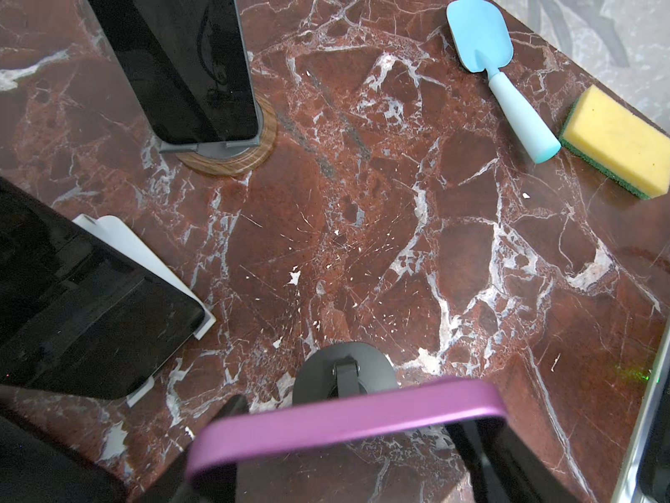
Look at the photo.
Let me check the distance from the yellow sponge at pixel x=620, y=145 to pixel x=269, y=207.
Options: 0.364m | 1.644m | 3.494m | 0.774m
0.364m
In three-dimensional space, how far apart are pixel x=597, y=226 and the blue scoop at pixel x=498, y=73?
Options: 0.105m | 0.323m | 0.184m
0.184m
If you measured straight from pixel x=137, y=385 to pixel x=102, y=77 with a ruler, what would you get?
Options: 0.129m | 0.181m | 0.253m | 0.355m
0.253m
How far from the camera would you say pixel x=273, y=133 is?
Options: 0.264m | 1.256m | 0.746m | 0.444m
0.264m
